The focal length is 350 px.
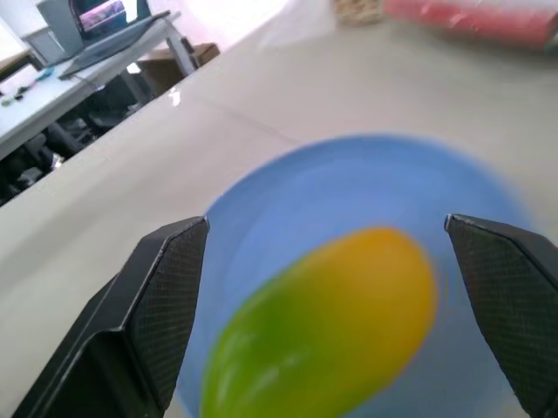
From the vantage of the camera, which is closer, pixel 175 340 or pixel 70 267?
pixel 175 340

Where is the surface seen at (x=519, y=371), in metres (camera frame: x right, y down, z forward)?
(0.050, 0.034, 0.070)

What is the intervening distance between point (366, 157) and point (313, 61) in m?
0.222

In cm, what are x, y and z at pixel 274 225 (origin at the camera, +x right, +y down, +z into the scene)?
(-0.1, 1.2, 23.4)

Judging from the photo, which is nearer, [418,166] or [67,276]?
[418,166]

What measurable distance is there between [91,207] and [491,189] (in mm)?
386

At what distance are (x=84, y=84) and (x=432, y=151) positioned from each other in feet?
3.821

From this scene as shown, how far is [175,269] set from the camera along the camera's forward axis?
0.075 m

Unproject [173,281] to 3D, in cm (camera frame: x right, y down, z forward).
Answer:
(-2.2, 1.6, 7.3)

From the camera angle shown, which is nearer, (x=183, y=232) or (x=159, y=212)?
(x=183, y=232)

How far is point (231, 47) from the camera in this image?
56.7cm

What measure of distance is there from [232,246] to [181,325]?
0.156 meters

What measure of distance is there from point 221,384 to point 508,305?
8.7 centimetres

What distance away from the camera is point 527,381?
0.068m

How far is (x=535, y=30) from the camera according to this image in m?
0.229

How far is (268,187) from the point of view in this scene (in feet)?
0.836

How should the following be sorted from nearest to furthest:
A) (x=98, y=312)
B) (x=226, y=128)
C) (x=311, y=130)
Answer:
1. (x=98, y=312)
2. (x=311, y=130)
3. (x=226, y=128)

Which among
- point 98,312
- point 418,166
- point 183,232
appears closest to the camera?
point 98,312

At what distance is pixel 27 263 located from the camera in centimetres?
36.5

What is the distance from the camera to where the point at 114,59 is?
1.108 meters

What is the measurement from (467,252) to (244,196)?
0.576 feet

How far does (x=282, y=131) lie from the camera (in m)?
0.330

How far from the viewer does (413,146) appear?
218mm
